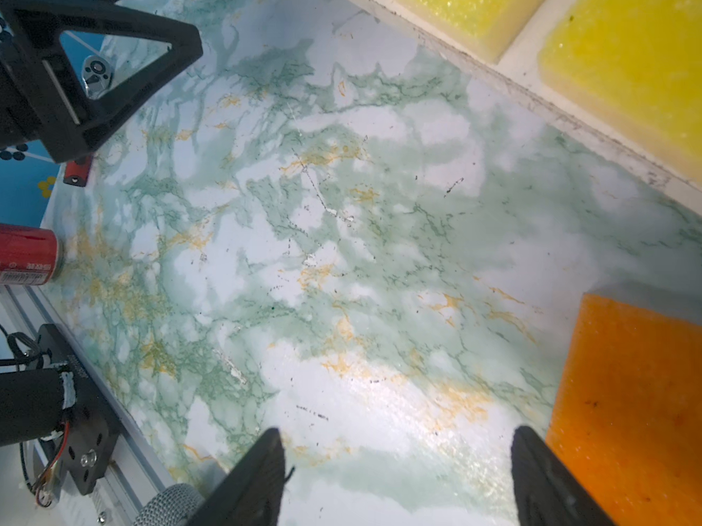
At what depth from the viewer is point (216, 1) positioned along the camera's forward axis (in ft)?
1.200

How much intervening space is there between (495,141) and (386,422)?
164 mm

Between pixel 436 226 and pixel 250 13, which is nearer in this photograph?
pixel 436 226

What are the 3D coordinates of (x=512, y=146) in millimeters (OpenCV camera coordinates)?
(89, -60, 182)

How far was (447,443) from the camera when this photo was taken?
188 millimetres

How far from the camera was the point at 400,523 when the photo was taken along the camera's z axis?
0.199 metres

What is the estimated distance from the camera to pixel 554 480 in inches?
2.77

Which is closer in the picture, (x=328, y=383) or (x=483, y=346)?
(x=483, y=346)

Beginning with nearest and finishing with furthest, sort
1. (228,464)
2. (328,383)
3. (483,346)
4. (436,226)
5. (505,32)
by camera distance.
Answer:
(505,32)
(483,346)
(436,226)
(328,383)
(228,464)

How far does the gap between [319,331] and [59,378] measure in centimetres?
32.0

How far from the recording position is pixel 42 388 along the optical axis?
1.283ft

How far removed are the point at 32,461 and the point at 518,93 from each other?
0.581 meters

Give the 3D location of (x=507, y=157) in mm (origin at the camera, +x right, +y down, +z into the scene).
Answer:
(87, -55, 183)

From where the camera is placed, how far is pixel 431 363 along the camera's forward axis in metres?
0.197

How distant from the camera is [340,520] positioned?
0.222 meters

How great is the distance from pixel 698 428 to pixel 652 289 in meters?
0.053

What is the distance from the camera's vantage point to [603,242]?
153 mm

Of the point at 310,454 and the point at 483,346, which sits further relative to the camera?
the point at 310,454

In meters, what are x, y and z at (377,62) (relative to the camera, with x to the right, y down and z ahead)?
(0.020, -0.133, 0.241)

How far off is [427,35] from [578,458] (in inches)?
7.02

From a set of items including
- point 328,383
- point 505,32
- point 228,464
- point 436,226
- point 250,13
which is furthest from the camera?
point 250,13

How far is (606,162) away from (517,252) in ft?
0.191

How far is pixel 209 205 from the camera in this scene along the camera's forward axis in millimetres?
333
